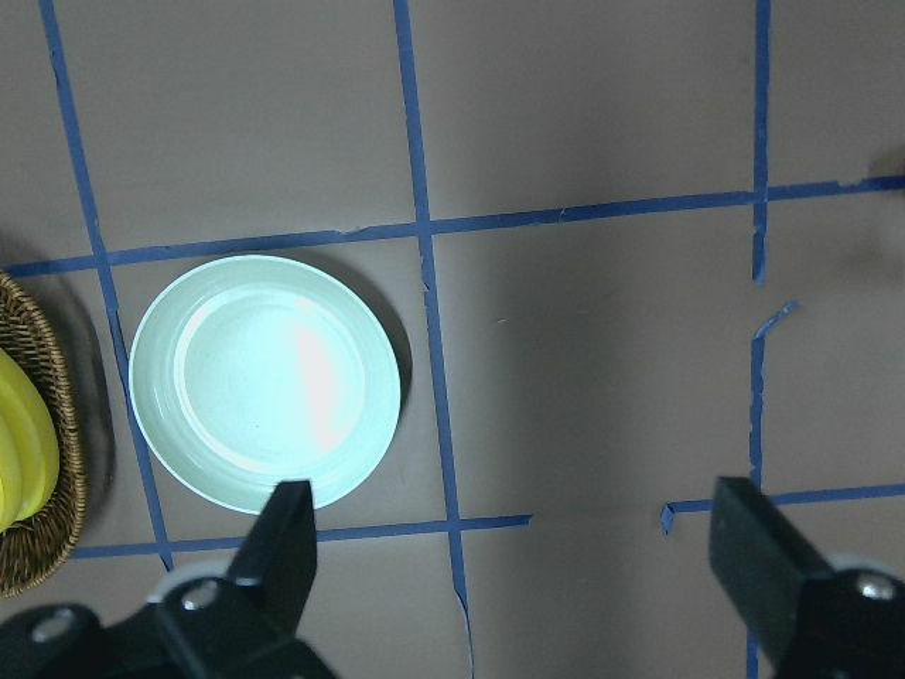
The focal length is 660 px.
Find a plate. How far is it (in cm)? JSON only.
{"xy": [265, 371], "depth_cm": 49.5}
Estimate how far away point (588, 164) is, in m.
0.463
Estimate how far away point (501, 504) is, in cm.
52.4
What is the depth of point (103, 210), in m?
0.476
